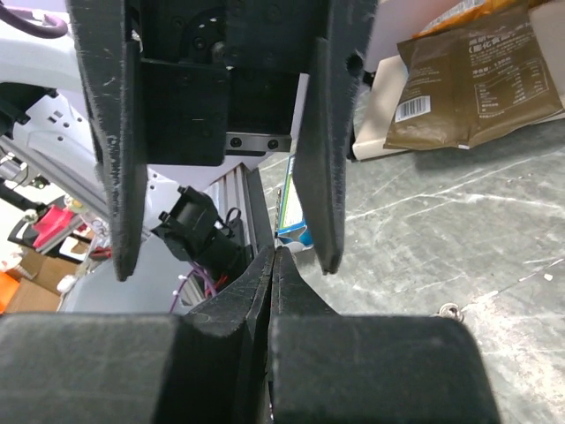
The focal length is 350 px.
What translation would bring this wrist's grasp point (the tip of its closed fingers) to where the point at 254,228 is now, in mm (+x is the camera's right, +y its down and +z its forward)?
(-55, 14, 464)

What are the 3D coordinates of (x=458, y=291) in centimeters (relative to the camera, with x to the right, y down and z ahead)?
(16.7, 8.0, 33.9)

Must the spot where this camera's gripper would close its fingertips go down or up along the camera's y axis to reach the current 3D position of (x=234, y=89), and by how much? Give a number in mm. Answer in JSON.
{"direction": "up", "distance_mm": 77}

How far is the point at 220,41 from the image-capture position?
0.15m

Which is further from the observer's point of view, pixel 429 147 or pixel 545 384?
pixel 429 147

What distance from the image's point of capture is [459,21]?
565mm

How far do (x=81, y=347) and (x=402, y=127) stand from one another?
485 millimetres

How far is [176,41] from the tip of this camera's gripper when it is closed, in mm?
102

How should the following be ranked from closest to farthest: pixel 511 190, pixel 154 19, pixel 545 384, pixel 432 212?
pixel 154 19 < pixel 545 384 < pixel 511 190 < pixel 432 212

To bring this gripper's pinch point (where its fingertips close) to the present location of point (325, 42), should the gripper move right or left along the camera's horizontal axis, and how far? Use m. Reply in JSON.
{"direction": "right", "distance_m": 0.019}

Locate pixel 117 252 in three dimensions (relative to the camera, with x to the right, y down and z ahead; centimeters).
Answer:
(-5.3, 1.3, 10.6)

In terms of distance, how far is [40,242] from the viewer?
1.26 m

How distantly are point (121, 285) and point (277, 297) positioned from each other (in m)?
0.77

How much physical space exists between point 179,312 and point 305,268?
0.24m

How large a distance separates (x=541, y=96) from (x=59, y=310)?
1.04 m

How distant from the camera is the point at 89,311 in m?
0.76

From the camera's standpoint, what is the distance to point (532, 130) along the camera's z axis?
0.41 metres

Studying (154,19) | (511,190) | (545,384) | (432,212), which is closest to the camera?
(154,19)

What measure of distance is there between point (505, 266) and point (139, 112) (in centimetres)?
34.4

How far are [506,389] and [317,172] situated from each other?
257mm

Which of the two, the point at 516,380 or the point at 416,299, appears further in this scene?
the point at 416,299

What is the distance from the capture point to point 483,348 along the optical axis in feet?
0.97

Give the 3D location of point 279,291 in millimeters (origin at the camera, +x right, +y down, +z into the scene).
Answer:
(-3, 22, 92)

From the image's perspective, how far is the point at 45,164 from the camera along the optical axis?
65.0 centimetres

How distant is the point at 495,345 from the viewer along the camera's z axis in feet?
0.96

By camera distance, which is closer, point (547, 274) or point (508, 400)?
point (508, 400)

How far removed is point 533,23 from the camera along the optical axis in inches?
18.67
